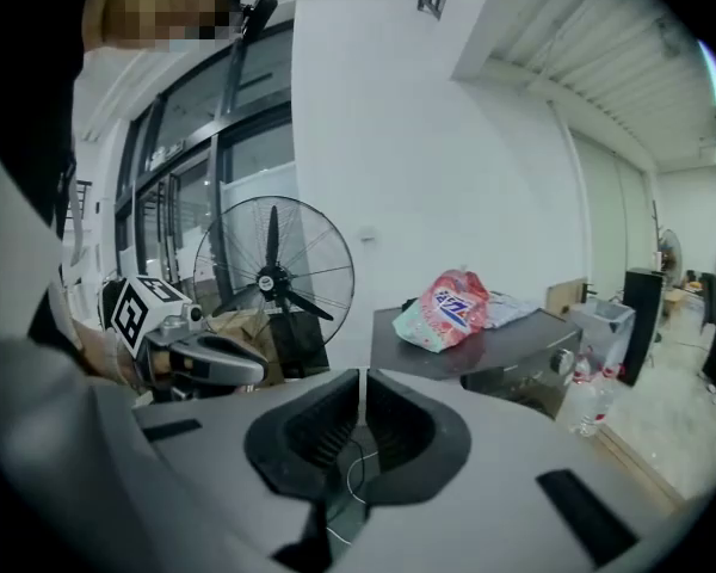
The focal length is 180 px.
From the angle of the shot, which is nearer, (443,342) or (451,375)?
(451,375)

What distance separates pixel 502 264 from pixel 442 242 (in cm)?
46.3

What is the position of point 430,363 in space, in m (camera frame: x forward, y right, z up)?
(0.379, 0.165, -0.178)

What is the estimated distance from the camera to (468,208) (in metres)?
0.94

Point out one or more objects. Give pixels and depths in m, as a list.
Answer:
- white wall (461, 164): 0.893 m

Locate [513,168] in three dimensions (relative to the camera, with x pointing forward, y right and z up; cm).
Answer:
(85.7, 106.2, 80.9)

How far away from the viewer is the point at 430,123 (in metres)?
0.85

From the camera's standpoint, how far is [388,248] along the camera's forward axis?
3.372 ft

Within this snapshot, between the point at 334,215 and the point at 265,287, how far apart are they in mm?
572

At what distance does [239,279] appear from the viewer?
143.2 centimetres

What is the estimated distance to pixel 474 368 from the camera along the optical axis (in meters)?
0.32

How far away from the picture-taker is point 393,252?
3.377ft

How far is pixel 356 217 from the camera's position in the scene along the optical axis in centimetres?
100.9

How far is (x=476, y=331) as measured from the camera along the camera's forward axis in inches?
17.75

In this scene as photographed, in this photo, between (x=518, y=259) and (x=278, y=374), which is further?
(x=278, y=374)

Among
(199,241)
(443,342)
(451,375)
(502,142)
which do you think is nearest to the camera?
(451,375)

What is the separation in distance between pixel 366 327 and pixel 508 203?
49.39 inches

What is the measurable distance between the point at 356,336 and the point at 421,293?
0.49m
